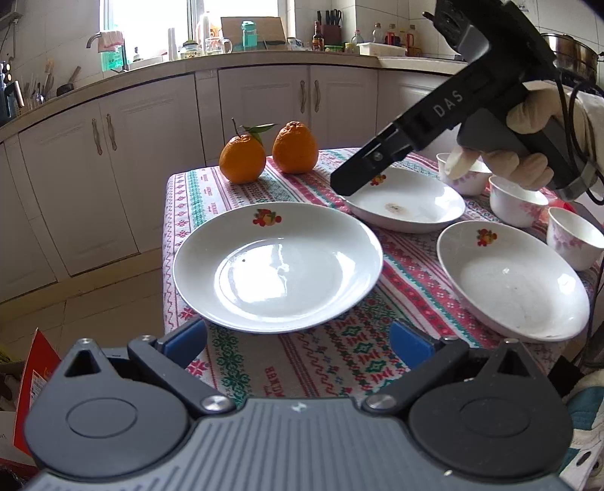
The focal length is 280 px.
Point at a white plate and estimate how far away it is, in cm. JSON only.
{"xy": [284, 270], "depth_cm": 26.6}
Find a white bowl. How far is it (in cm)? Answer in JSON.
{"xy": [519, 207], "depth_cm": 30.3}
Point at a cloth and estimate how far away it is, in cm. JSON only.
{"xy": [342, 357], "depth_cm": 18.9}
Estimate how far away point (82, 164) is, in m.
0.79
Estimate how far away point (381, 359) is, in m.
0.18
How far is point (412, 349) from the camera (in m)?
0.11
